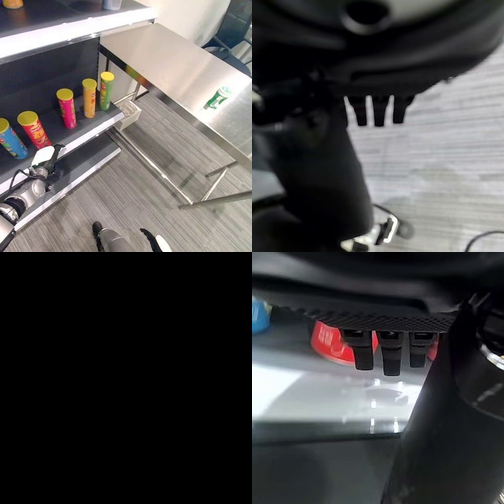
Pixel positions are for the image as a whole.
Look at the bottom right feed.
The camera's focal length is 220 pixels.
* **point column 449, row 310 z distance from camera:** 6.0 centimetres
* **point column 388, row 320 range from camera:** 7.5 centimetres
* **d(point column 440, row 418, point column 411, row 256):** 4.3 centimetres
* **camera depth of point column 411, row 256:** 4.5 centimetres
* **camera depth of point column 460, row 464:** 6.2 centimetres
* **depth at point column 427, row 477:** 6.9 centimetres
